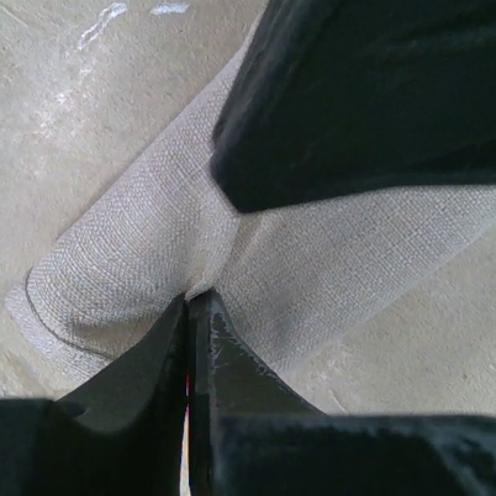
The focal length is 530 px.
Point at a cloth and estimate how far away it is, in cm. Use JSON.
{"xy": [311, 265], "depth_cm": 15.1}
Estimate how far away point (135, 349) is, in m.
0.105
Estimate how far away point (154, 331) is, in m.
0.116
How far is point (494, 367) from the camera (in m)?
0.155
